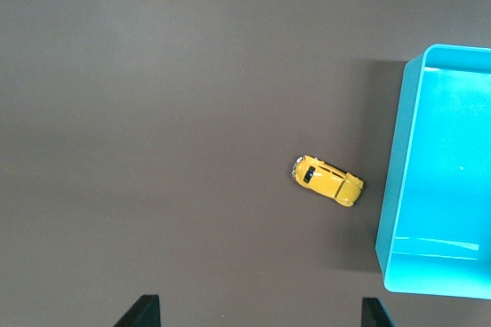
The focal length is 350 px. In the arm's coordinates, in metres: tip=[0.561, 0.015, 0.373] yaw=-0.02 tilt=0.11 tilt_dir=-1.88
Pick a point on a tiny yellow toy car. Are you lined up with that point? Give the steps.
Tiny yellow toy car: at (315, 174)
Spot straight below the gripper: (285, 164)
Offset right in the image ≈ 0.044 m
Offset up in the image ≈ -0.010 m
Image right, in the arm's axes = (cos(yaw), sin(yaw)) = (cos(-0.02), sin(-0.02)) = (1.000, -0.020)
Image up, in the arm's axes = (-sin(yaw), cos(yaw)) = (0.020, 1.000)
Move = offset right × image right + offset up × image up = 0.044 × (1.000, -0.020) + (-0.010) × (0.020, 1.000) = (0.044, -0.011) m
New position = tip + move = (0.561, 0.015) + (0.044, -0.011) = (0.605, 0.004) m
Distance to move = √(0.044² + (-0.011)²) = 0.045 m
Lined up (within 0.02 m)? 0.045 ≥ 0.02, so no
